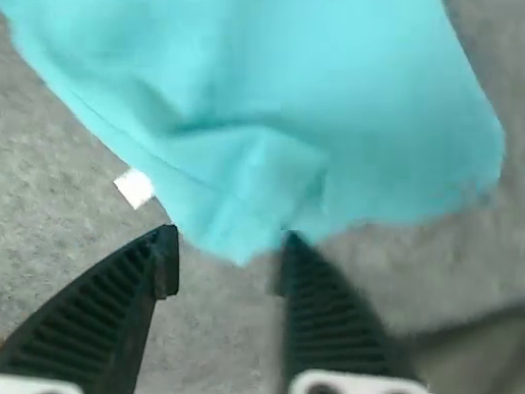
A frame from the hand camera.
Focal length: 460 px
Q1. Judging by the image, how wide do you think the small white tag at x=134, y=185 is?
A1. 0.015 m

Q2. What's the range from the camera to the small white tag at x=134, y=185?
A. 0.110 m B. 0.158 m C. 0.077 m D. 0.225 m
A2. D

